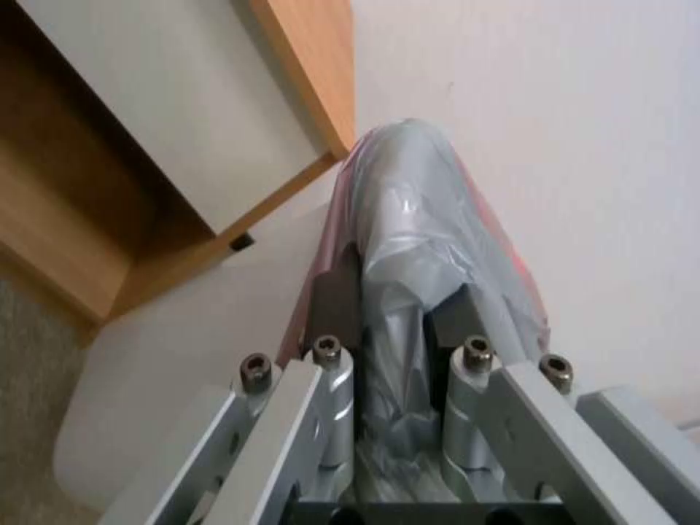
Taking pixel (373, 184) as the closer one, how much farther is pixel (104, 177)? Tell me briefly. Depth difference is 39.9 cm.
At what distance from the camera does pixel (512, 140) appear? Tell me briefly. 67.7 cm.
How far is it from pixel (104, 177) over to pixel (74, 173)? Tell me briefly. About 4.2 cm, straight-line.
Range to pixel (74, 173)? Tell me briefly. About 47.9 cm.
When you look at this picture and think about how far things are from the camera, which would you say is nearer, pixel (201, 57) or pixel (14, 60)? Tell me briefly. Pixel (201, 57) is in front.
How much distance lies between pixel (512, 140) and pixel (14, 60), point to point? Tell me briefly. Close to 77.3 cm.
